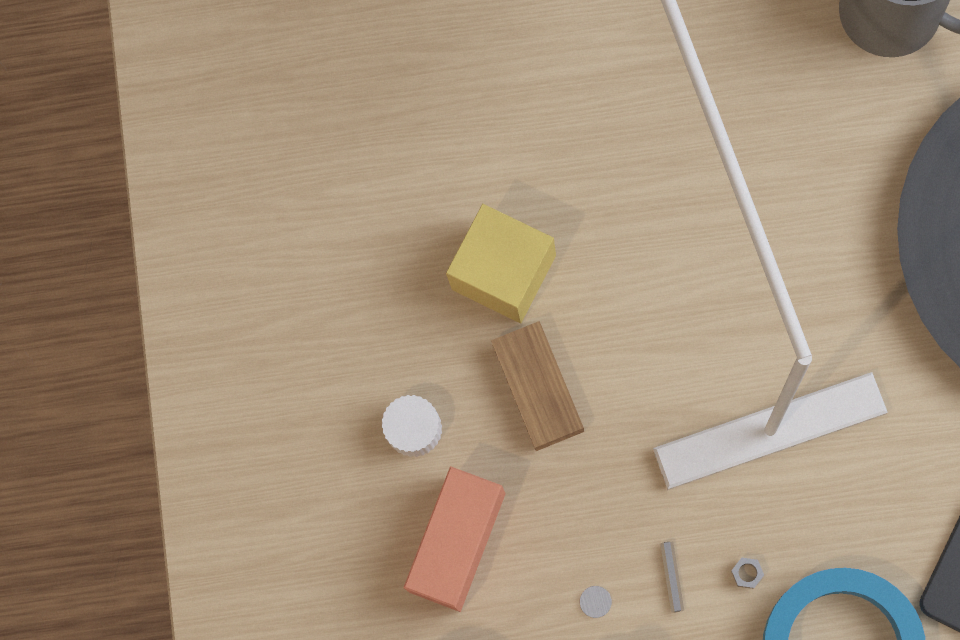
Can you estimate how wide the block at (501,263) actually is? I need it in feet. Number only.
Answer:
0.2
